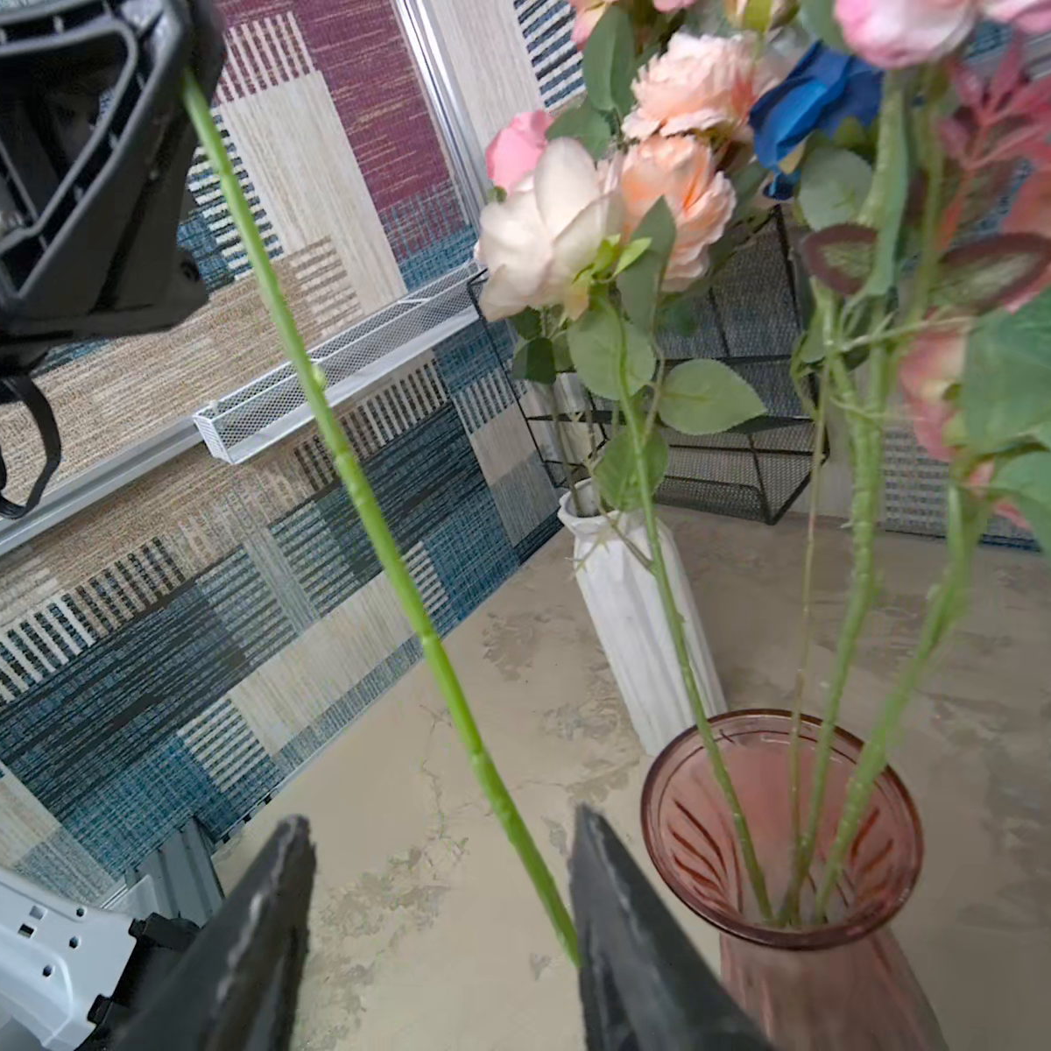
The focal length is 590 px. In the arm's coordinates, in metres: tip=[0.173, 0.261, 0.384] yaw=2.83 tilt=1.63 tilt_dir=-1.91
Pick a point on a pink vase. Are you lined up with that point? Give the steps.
Pink vase: at (793, 992)
Where the gripper would land, going straight down: below the picture
Gap right in the picture ≈ 0.063 m
Gap up in the picture ≈ 0.080 m
Picture right, in the arm's axes = (cos(yaw), sin(yaw)) = (cos(2.83), sin(2.83)) = (-0.952, 0.307)
Picture up, in the arm's axes = (-sin(yaw), cos(yaw)) = (-0.307, -0.952)
Move = gap right × picture right + gap up × picture up = 0.063 × (-0.952, 0.307) + 0.080 × (-0.307, -0.952) = (-0.085, -0.057) m
Target = tip + move = (0.173, 0.261) + (-0.085, -0.057) = (0.088, 0.204) m
Length of the move = √((-0.085)² + (-0.057)²) = 0.102 m
Lined up (within 0.02 m)? 0.102 ≥ 0.02, so no
